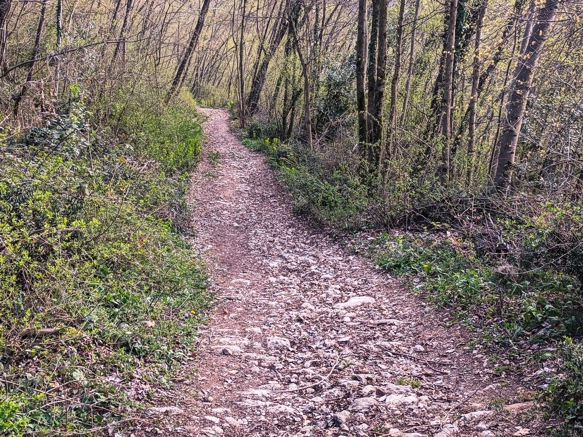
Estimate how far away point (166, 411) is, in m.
3.81
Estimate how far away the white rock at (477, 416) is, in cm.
361.1
